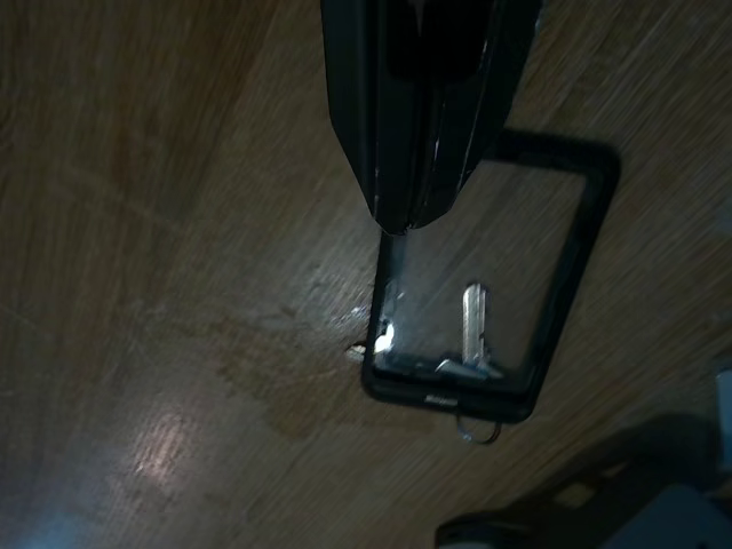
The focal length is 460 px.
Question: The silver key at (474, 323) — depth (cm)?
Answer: 16.5 cm

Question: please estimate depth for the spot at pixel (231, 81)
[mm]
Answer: 130 mm

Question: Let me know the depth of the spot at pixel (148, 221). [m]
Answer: 0.158 m

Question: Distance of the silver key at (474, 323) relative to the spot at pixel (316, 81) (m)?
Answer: 0.097 m

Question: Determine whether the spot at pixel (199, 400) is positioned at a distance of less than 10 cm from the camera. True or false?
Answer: false

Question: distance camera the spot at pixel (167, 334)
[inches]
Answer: 7.3 in

